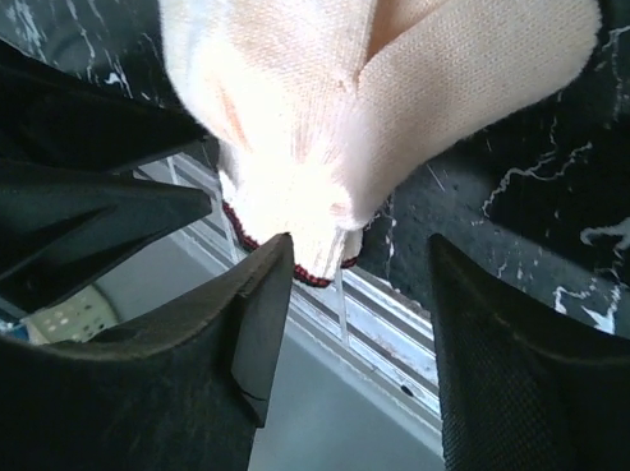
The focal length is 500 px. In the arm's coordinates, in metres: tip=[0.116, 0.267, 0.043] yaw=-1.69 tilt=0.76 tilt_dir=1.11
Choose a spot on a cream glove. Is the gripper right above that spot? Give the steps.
Cream glove: at (325, 104)
Where the gripper would land: (426, 195)
Error right in the image ≈ -0.022 m
Error up in the image ≈ 0.037 m
Image right, in the arm's axes = (cos(yaw), sin(yaw)) = (cos(-1.69), sin(-1.69)) = (-0.119, -0.993)
Image up, in the arm's axes = (-sin(yaw), cos(yaw)) = (0.993, -0.119)
Move = error right · image right + error up · image up = -0.022 · (-0.119, -0.993) + 0.037 · (0.993, -0.119) = (0.039, 0.017) m
New position = tip + move = (0.116, 0.267) + (0.039, 0.017) = (0.155, 0.284) m
Length of the move = √(0.039² + 0.017²) = 0.043 m
Lined up (within 0.02 m)? 0.043 ≥ 0.02, so no
